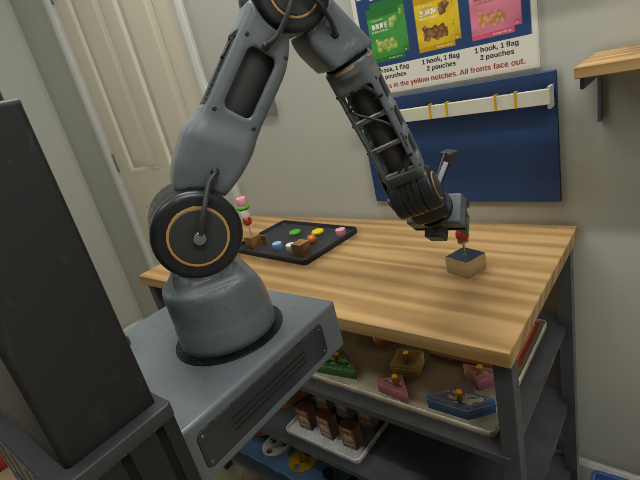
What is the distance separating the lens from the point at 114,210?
2384mm

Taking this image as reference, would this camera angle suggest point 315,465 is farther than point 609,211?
Yes

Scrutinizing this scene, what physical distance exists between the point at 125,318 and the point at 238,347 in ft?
7.70

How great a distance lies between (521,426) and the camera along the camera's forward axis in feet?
2.49

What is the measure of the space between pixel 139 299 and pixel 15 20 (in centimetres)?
154.7

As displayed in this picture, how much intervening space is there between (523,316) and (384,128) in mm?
389

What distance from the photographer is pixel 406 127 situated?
66.5 cm

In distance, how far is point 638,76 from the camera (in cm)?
83.2

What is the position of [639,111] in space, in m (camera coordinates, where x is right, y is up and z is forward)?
(0.605, 0.243, 0.853)

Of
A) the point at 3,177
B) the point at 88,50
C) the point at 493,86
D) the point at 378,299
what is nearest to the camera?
the point at 3,177

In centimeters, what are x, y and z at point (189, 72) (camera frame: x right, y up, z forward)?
(-45.7, 58.7, 157.8)

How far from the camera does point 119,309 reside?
103.81 inches

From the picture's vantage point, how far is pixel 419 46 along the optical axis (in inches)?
41.32

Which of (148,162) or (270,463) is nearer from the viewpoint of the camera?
(270,463)

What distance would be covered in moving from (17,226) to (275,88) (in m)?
0.33

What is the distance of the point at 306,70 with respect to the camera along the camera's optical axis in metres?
1.27

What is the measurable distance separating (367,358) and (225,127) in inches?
29.44

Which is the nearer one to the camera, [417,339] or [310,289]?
[417,339]

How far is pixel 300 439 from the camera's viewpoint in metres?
1.23

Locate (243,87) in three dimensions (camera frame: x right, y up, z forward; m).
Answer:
(-0.094, 0.186, 0.551)

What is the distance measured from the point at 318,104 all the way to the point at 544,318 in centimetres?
82.8

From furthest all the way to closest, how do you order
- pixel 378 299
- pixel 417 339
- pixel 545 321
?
pixel 545 321 → pixel 378 299 → pixel 417 339

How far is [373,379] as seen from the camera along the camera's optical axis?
1.03 metres
